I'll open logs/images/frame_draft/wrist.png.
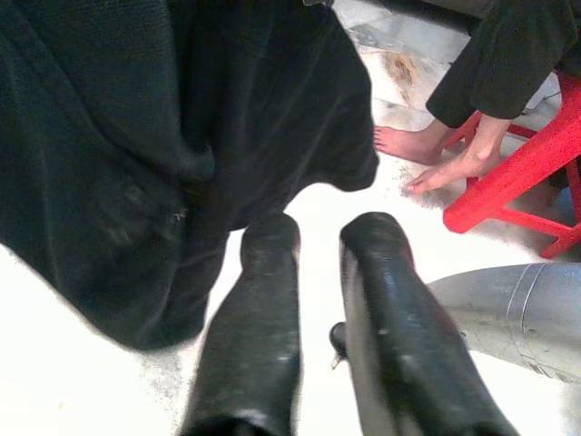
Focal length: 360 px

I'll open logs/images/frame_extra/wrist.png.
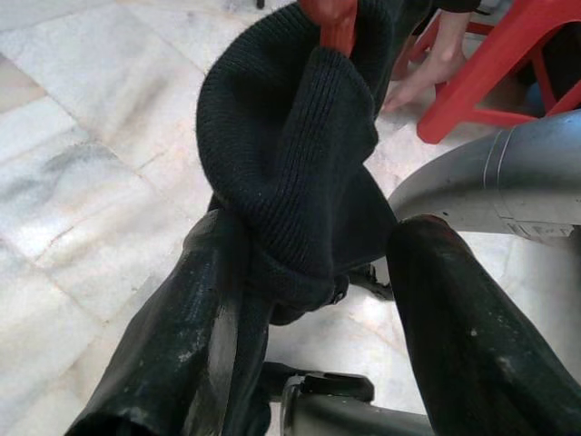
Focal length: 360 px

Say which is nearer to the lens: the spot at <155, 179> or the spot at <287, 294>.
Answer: the spot at <287, 294>
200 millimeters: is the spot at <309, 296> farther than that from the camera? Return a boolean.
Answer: false
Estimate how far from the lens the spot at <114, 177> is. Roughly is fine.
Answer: 782 millimeters
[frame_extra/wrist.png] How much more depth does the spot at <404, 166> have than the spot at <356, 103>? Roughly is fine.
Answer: 838 millimeters
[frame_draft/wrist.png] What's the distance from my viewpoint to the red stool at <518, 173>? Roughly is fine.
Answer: 777 millimeters
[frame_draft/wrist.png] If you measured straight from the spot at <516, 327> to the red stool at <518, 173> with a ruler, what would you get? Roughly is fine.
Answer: 599 millimeters
